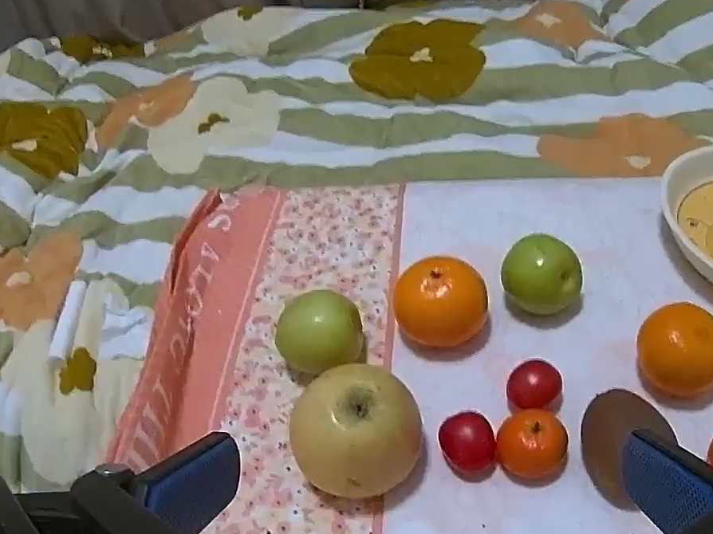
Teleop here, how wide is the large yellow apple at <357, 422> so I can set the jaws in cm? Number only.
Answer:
6.9
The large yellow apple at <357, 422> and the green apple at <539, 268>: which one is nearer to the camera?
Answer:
large yellow apple
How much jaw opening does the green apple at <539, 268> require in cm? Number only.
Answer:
5.4
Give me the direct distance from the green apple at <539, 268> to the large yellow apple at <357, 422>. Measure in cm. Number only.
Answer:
15.8
